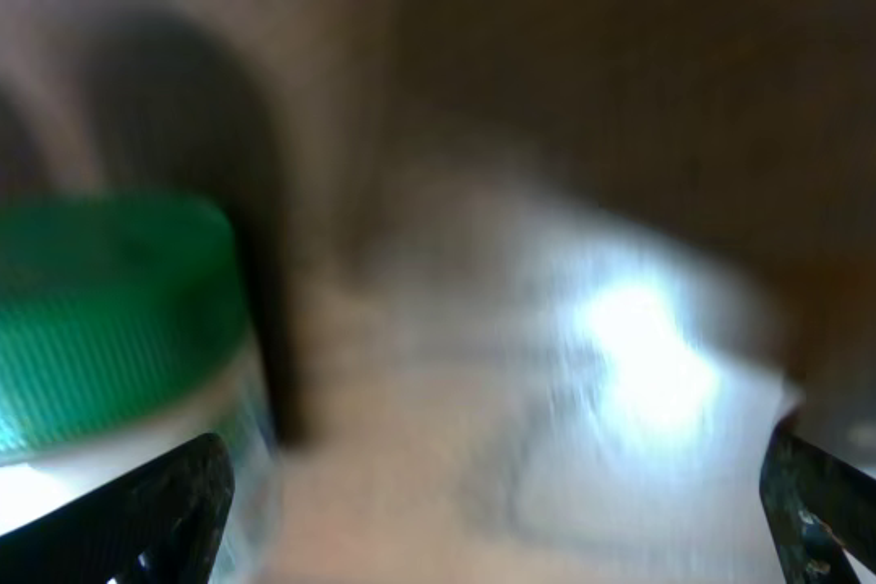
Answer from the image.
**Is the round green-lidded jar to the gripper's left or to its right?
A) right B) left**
B

